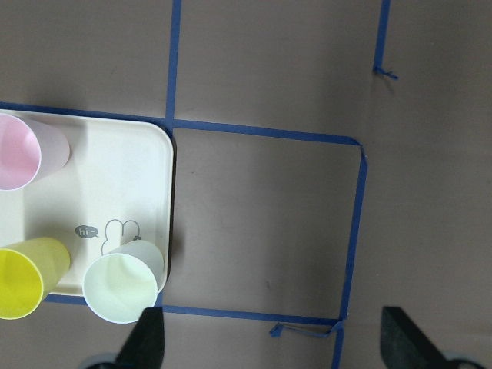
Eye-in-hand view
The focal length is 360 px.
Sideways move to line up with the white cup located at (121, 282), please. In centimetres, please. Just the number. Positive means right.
-17.1
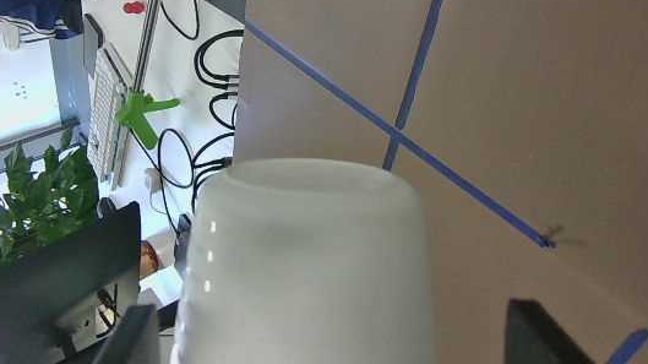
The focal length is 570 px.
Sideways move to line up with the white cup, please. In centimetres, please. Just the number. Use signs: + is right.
-0.8
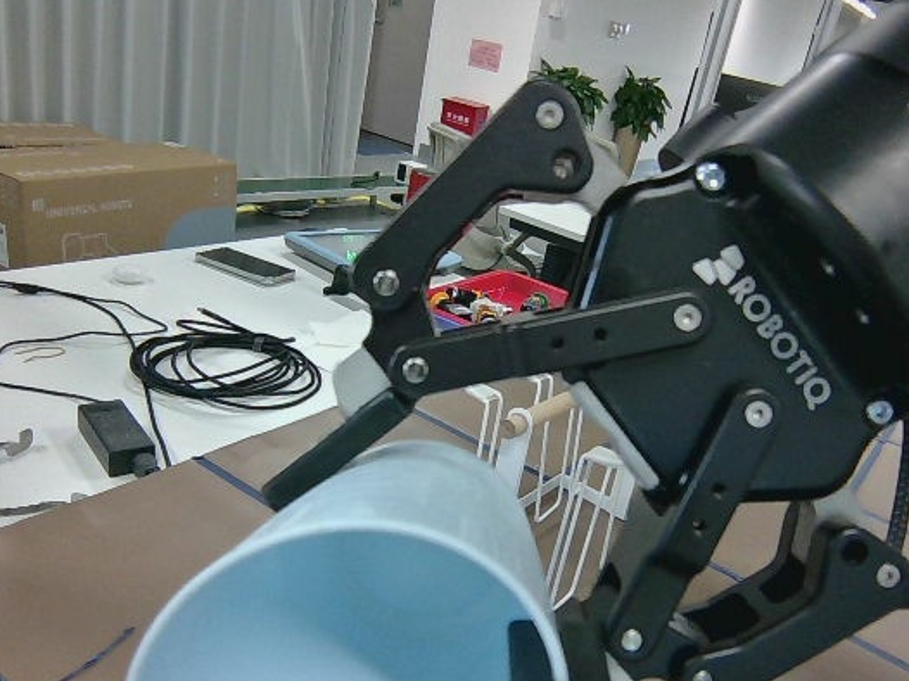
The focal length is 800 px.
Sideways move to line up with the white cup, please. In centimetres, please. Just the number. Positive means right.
-5.2
